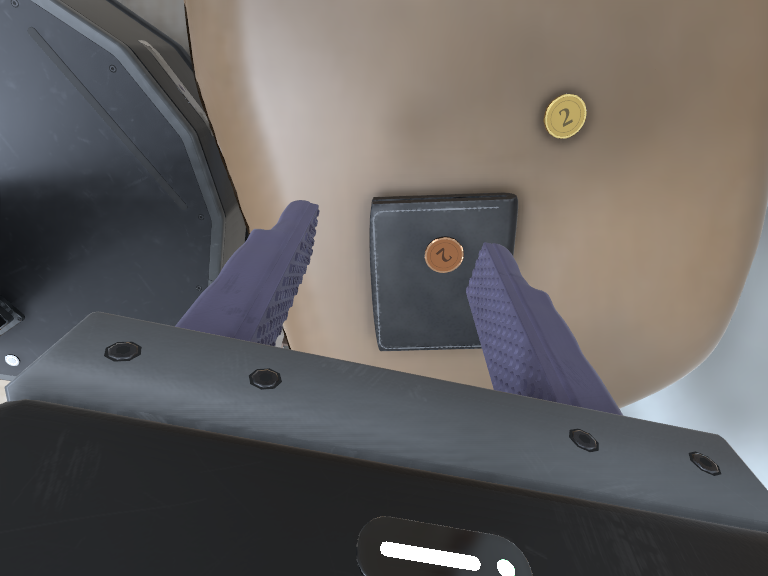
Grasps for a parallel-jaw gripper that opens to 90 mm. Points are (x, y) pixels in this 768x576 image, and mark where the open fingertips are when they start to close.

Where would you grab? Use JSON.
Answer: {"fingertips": [[543, 153], [583, 74]]}

